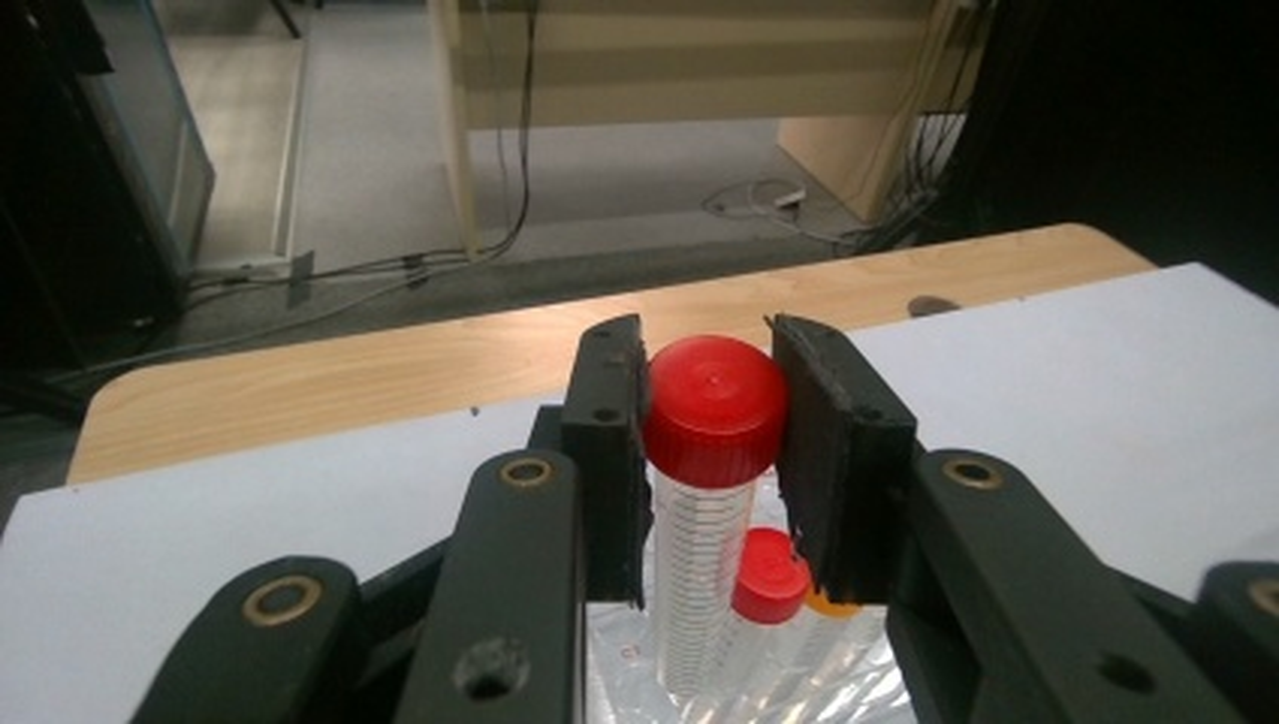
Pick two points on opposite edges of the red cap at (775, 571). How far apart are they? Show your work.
Real size ≈ 2.1 cm
Opposite edges: (763, 624), (784, 535)
Size in the image = √((784 − 763)² + (624 − 535)²) = 91 px
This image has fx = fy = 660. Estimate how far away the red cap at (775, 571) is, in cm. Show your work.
Distance from the camera = focal length × real size / size in the image = 660 × 2.1 / 91 = 15.2 cm
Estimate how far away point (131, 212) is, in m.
1.109
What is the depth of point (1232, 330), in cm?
47.3
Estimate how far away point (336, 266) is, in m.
1.586
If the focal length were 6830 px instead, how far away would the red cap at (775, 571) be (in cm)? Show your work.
Distance from the camera = focal length × real size / size in the image = 6830 × 2.1 / 91 = 157.6 cm
